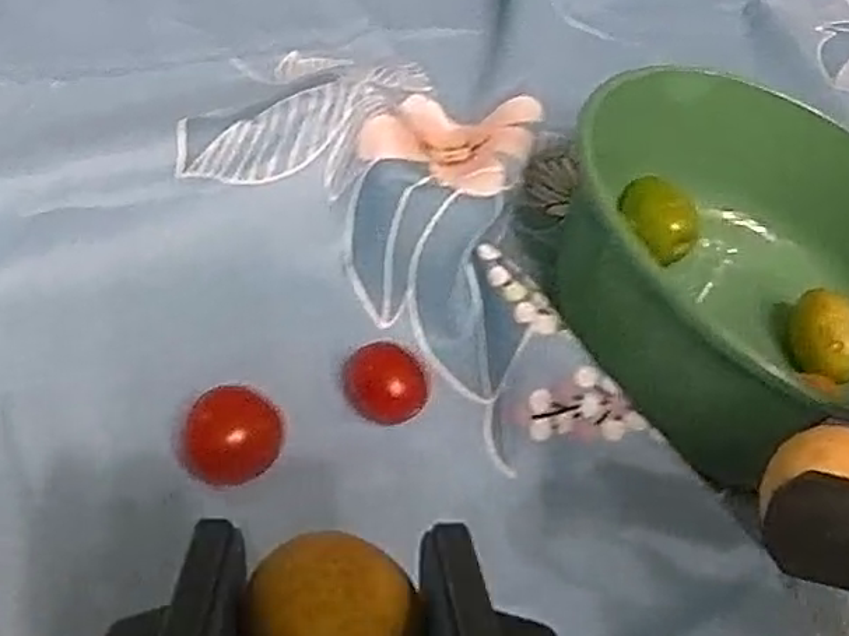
**Suppose you trimmed away the right half of the picture. Would most of the green bowl at (802,204) remain?**
No

**Were the wrist camera rolled upside down about its lens axis, would the red fruit at (235,432) show up to the right or left of the green fruit at (655,204)?**
Right

**Which horizontal direction in the image must a gripper holding the green fruit at (655,204) go to deliver it to the red fruit at (235,432), left or right?**
Left

**For a person standing where the camera is and facing the same way, which hand, left or right, is farther from the green bowl at (802,204)?**
Left

